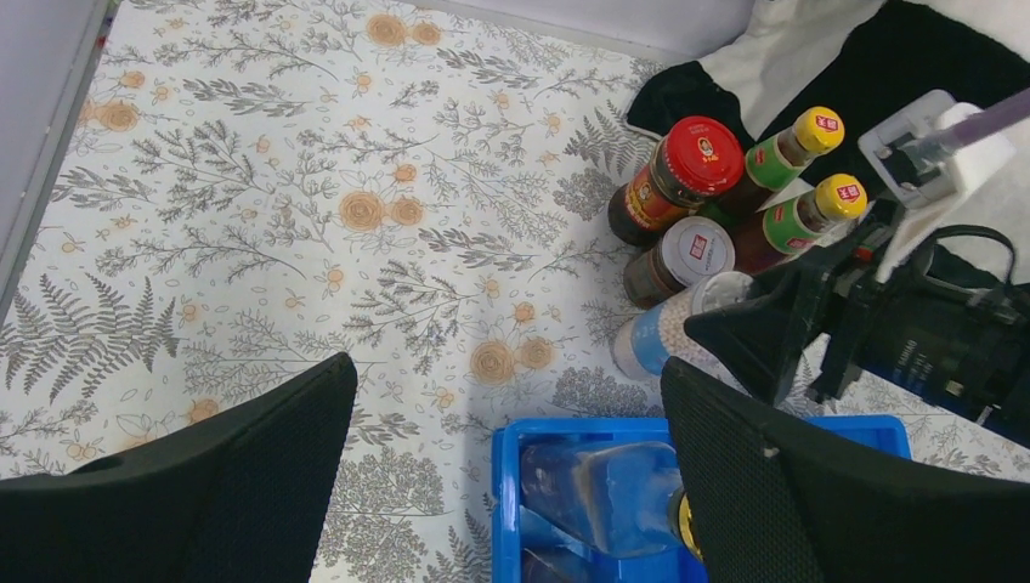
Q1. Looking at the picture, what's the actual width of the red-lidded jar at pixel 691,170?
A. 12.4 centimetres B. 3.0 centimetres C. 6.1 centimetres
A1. C. 6.1 centimetres

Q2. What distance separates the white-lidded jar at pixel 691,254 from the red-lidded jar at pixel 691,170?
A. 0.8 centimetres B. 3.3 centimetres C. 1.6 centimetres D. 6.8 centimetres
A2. D. 6.8 centimetres

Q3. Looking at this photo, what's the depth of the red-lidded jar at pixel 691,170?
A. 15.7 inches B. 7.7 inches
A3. A. 15.7 inches

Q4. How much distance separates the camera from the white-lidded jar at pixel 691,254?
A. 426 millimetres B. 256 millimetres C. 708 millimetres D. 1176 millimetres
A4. A. 426 millimetres

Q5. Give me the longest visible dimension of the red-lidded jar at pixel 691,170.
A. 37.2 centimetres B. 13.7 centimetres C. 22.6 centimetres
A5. B. 13.7 centimetres

